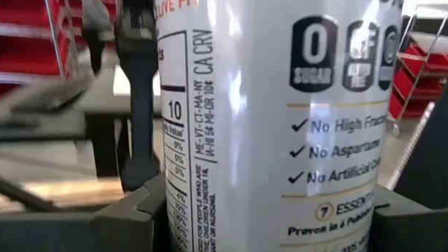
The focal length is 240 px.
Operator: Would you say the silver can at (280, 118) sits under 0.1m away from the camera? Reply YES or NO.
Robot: YES
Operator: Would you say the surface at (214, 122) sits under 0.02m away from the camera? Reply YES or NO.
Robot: NO
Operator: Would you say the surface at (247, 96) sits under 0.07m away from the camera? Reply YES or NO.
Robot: YES
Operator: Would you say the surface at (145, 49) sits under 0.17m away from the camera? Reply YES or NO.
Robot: NO
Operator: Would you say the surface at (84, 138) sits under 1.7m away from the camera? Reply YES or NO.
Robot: YES
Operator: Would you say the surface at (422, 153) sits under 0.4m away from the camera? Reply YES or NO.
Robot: NO
